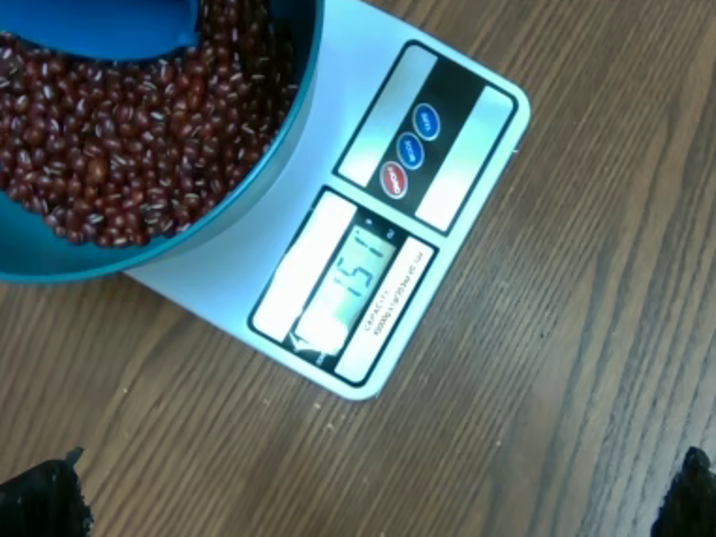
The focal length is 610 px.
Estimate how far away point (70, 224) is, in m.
0.225
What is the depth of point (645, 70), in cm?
27.2
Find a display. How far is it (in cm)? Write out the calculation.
Pixel: (363, 260)
Edges: (312, 349), (375, 235)
Apparent size = √((375 - 312)² + (349 - 235)²) = 130 px
Real size ≈ 5.4 cm
Depth = focal length · real size / apparent size = 610 · 5.4 / 130 = 25.3 cm
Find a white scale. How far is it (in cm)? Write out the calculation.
Pixel: (316, 278)
Edges: (248, 342), (426, 35)
Apparent size = √((426 - 248)² + (342 - 35)²) = 355 px
Real size ≈ 15.1 cm
Depth = focal length · real size / apparent size = 610 · 15.1 / 355 = 25.9 cm
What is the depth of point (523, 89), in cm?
27.5
